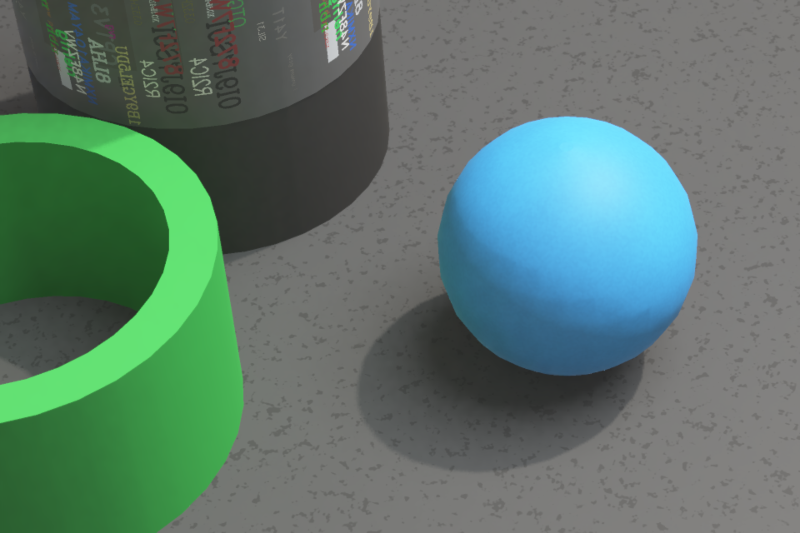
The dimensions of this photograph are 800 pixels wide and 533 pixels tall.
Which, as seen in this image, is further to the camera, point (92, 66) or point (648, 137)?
point (648, 137)

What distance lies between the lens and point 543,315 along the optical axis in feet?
1.35

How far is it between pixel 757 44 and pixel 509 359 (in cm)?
14.7

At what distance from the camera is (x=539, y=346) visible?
0.42 metres

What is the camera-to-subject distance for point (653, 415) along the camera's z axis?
43.6 cm

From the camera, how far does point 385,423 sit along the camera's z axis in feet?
1.44

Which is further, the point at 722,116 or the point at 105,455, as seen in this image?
the point at 722,116

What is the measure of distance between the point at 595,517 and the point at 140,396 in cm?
9.9

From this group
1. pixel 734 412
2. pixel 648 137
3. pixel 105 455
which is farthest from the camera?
pixel 648 137

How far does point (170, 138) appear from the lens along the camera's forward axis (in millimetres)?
458

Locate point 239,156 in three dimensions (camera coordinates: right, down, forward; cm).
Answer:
(-3.8, -2.6, 46.3)

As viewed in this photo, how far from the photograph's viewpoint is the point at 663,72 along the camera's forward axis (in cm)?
52.5

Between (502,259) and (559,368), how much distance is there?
0.099 feet

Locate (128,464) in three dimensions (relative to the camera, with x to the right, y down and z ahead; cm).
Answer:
(-5.5, 4.0, 40.2)

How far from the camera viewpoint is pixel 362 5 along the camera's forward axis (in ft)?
1.53

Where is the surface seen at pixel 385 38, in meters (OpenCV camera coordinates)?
(-0.004, -0.062, 0.543)

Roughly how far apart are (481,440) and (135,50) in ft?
0.38

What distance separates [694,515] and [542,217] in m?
0.07

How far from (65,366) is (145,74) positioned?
0.276 ft

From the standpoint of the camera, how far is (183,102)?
45.0cm

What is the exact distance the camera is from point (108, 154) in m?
0.44

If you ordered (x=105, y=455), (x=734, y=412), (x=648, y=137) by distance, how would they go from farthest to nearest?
(x=648, y=137), (x=734, y=412), (x=105, y=455)

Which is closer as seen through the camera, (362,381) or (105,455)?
(105,455)
